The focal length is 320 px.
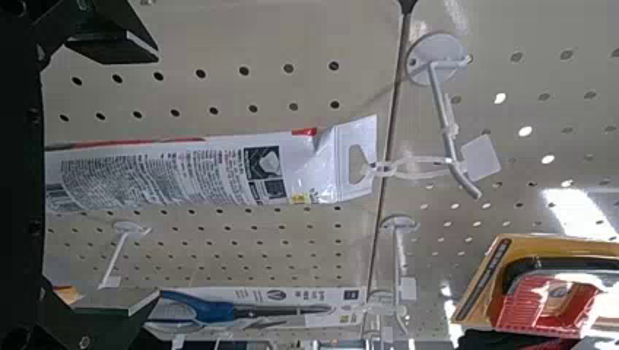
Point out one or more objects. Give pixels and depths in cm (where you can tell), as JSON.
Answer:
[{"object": "red glue tube", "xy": [168, 172], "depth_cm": 13.2}, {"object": "white hook", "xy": [446, 110]}]

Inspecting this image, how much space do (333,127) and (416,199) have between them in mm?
189

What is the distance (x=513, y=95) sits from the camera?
0.21 metres

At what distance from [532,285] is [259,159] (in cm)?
23.1

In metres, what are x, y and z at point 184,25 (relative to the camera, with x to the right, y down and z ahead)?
(-0.074, -0.090, 0.185)

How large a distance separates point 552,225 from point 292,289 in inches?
10.50

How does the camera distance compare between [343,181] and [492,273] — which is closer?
[343,181]

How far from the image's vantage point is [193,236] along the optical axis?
34.8 centimetres

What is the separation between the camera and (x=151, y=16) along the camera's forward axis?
0.18 meters

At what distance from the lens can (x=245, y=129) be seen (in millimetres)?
238

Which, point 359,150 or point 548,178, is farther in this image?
point 548,178

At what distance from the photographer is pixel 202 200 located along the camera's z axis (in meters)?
0.14

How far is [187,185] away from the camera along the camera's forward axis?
0.14m

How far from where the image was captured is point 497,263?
234 millimetres

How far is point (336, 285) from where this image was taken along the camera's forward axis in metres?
0.43

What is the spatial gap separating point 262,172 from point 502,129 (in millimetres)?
191

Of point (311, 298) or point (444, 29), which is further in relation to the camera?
point (311, 298)

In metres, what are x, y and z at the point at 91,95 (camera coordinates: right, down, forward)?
(-0.154, -0.058, 0.220)
